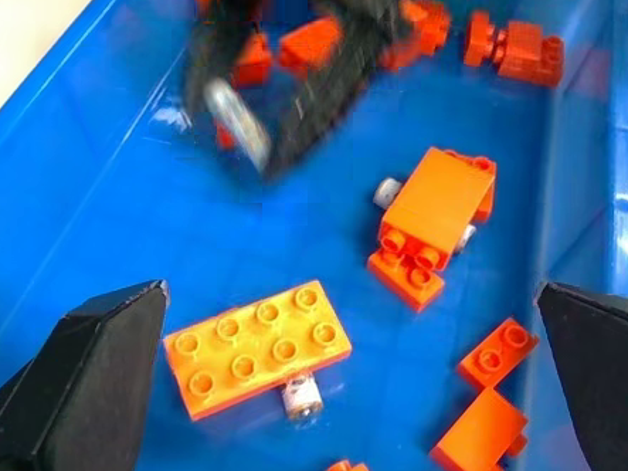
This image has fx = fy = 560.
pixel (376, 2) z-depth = 204 mm.
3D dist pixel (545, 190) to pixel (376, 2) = 113 mm.
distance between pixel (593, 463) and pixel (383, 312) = 136 mm.
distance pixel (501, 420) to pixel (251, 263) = 111 mm.
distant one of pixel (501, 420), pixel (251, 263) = Pixel (251, 263).
